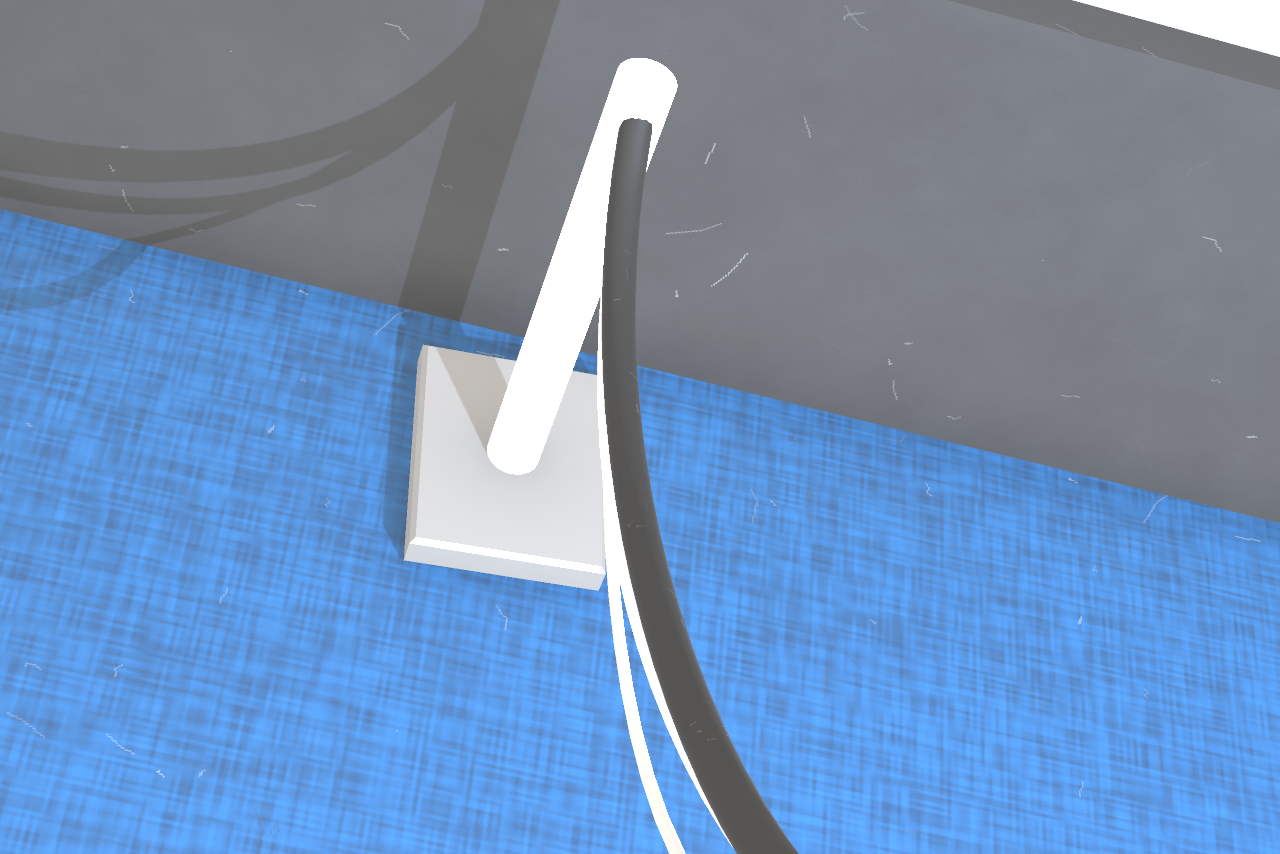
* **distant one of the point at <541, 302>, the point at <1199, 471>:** point at <1199, 471>
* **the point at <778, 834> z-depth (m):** 0.549
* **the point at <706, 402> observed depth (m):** 1.065
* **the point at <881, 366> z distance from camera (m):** 1.056
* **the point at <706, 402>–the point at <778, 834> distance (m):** 0.526
